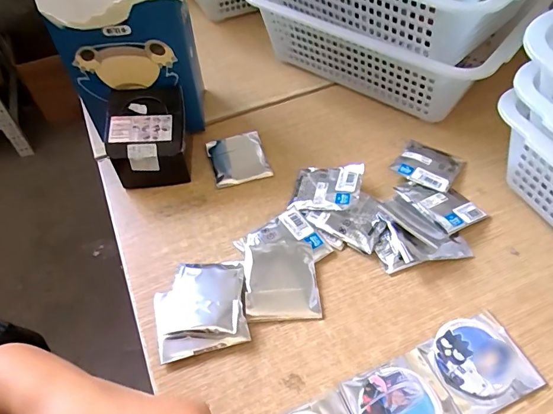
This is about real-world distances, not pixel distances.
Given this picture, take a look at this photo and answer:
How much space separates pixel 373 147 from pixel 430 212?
4.91 inches

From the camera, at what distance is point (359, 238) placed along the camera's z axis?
415mm

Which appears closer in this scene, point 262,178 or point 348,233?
point 348,233

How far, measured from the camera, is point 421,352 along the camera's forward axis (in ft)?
1.135

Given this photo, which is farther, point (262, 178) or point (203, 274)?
point (262, 178)

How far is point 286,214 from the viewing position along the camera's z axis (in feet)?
1.441

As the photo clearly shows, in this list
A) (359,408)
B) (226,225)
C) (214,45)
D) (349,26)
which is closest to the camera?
(359,408)

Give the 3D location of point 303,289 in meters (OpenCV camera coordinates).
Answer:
(0.025, 0.078, 0.385)

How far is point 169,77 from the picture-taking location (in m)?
0.472

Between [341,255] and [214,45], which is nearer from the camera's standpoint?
[341,255]

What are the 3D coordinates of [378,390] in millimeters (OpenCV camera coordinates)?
(81, 146, 325)

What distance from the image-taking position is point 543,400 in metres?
0.325

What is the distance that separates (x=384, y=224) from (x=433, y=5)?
0.221 meters

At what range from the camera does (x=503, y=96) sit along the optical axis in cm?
40.4

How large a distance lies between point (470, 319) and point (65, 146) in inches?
58.47

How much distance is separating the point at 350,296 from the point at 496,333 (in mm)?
129

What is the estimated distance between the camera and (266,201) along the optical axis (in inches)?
18.20

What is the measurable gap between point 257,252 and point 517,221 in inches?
10.96

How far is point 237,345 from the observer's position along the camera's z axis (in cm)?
35.8

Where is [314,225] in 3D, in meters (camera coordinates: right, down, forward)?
(0.040, 0.020, 0.432)

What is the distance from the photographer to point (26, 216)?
1.522 m

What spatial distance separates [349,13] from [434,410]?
0.427 m

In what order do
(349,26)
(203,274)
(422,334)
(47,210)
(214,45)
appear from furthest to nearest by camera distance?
1. (47,210)
2. (214,45)
3. (349,26)
4. (203,274)
5. (422,334)
